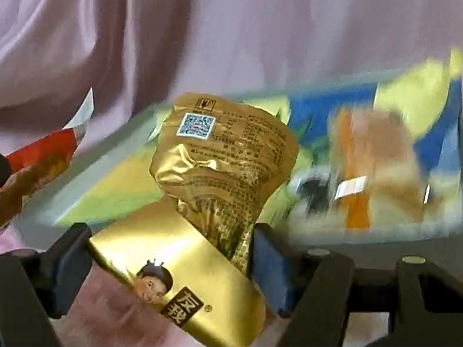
Q: Tell me how wide the gold pouch at x=152, y=250 is.
[1] 78 millimetres [2] 44 millimetres [3] 25 millimetres [4] 14 millimetres
A: [3] 25 millimetres
